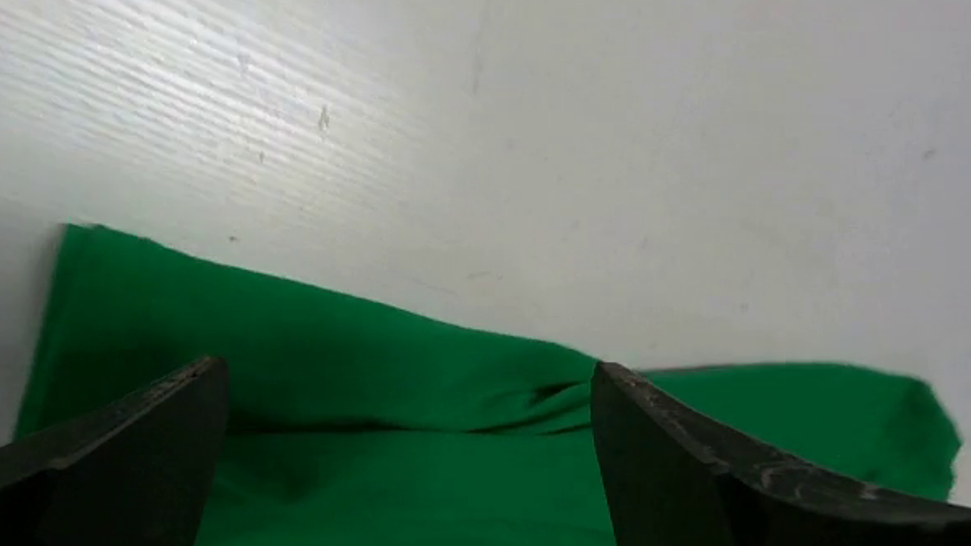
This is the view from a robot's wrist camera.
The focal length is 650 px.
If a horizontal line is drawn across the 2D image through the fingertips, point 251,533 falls below it.
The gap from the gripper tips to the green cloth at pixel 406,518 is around 13.2cm.
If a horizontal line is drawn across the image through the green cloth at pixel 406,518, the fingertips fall above it.
